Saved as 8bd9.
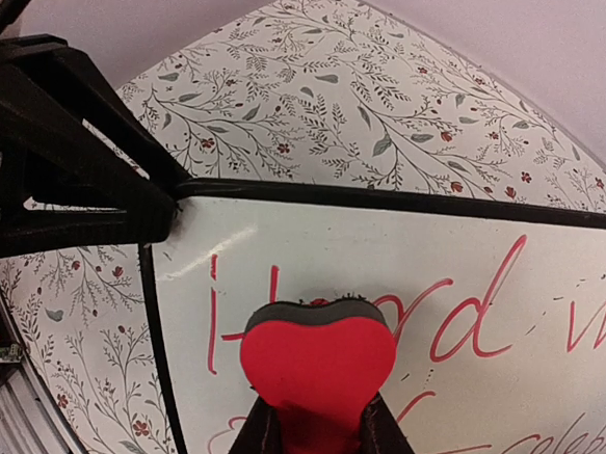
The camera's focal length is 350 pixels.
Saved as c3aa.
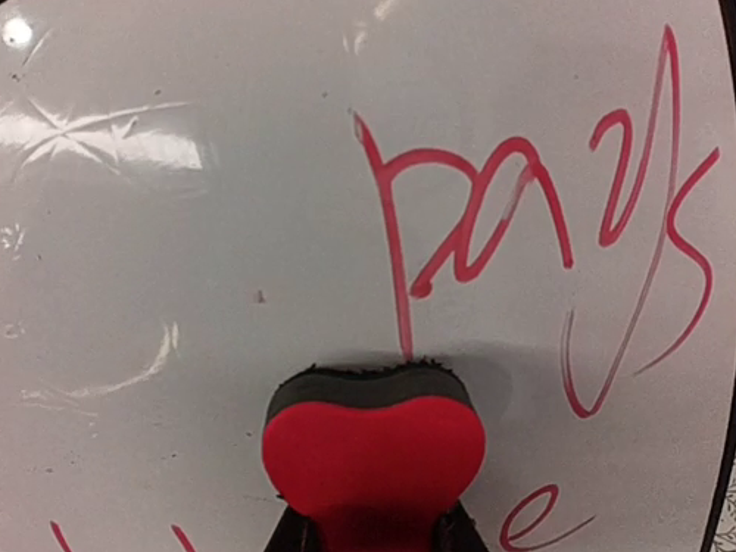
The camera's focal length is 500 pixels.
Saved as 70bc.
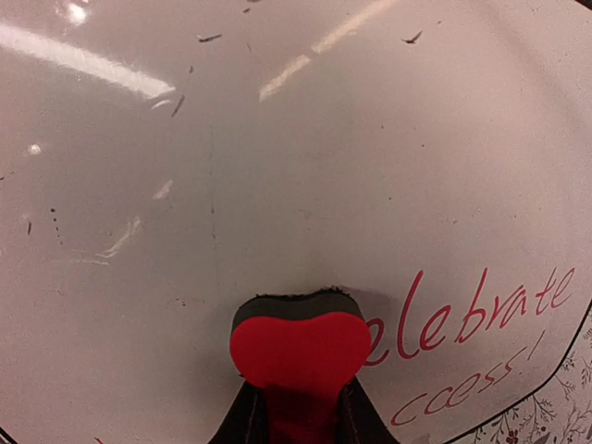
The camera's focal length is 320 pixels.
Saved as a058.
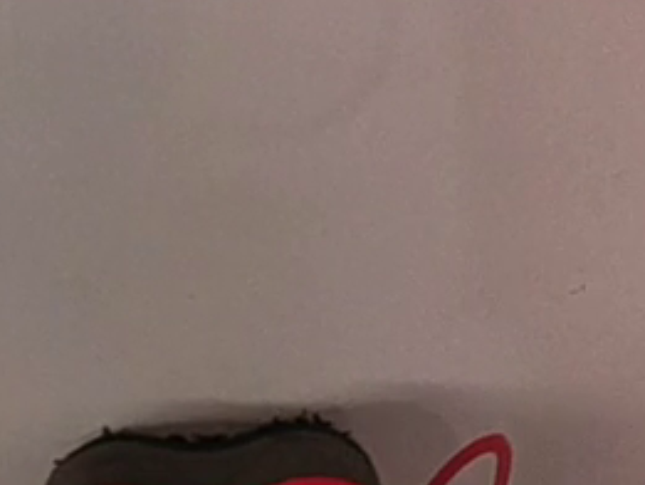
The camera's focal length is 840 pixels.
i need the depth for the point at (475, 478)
0.112 metres

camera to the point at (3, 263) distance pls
0.086 metres

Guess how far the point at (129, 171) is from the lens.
0.087 metres

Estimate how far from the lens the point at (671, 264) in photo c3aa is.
0.096 metres

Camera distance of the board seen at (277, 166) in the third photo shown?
0.080 metres

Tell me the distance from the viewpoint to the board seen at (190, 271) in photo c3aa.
0.085 metres

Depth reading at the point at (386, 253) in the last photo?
0.098 metres

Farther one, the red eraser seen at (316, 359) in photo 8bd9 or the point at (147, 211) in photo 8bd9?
the point at (147, 211) in photo 8bd9

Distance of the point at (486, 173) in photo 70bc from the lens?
0.096 metres

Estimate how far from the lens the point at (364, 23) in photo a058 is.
0.089 metres

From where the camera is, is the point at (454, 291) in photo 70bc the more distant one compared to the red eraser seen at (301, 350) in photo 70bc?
yes

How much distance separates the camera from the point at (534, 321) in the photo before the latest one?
0.149 metres

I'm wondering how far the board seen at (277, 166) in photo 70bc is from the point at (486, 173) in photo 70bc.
0.073 metres

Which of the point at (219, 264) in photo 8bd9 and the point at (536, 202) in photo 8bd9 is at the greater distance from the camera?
the point at (536, 202) in photo 8bd9

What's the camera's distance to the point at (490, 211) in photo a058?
0.100 metres

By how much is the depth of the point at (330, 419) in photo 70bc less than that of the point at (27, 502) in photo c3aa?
0.033 metres

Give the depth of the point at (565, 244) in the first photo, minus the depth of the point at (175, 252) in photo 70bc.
0.028 metres

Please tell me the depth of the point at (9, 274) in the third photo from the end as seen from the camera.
0.081 metres

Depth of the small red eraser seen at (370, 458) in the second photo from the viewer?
0.078 metres

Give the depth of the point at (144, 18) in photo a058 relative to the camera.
0.083 metres

